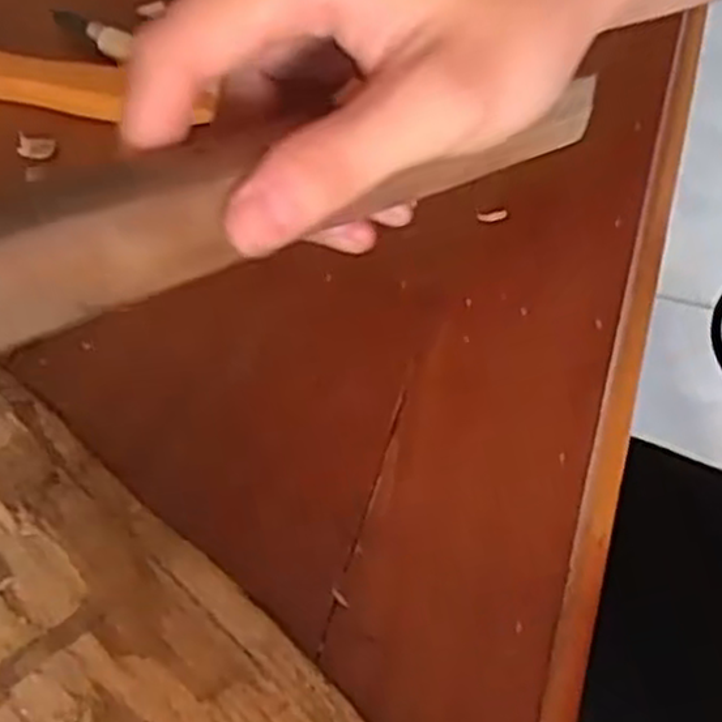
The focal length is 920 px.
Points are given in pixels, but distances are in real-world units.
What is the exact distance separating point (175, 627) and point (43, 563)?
0.040 metres

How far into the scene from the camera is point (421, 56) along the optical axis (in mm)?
237

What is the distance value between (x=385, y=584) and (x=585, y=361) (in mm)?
109

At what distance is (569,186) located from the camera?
37.5cm

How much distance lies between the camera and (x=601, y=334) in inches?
12.97

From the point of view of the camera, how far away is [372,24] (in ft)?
0.786

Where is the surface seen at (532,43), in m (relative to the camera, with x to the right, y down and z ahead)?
(0.043, -0.078, 0.247)

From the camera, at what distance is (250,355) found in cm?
31.8

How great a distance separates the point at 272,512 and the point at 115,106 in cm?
18.8

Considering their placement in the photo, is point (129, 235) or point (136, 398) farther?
point (136, 398)

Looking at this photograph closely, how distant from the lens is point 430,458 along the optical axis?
29.9 centimetres

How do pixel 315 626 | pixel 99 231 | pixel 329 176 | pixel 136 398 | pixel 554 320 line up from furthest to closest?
pixel 554 320, pixel 136 398, pixel 315 626, pixel 329 176, pixel 99 231

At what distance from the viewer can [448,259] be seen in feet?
1.147

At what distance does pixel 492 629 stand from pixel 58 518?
12.9 cm

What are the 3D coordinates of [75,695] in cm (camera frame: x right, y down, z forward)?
(-7.0, 8.2, 21.5)

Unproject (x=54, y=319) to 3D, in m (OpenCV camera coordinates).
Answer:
(-0.069, -0.008, 0.211)

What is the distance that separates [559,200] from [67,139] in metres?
0.194

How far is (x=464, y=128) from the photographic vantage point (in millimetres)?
242

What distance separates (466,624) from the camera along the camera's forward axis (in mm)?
266

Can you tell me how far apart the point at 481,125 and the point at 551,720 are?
0.540ft

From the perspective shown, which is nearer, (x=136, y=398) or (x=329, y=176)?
(x=329, y=176)

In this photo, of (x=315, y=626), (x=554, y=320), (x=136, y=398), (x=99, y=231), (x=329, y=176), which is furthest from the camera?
(x=554, y=320)

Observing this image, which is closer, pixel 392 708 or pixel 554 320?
pixel 392 708
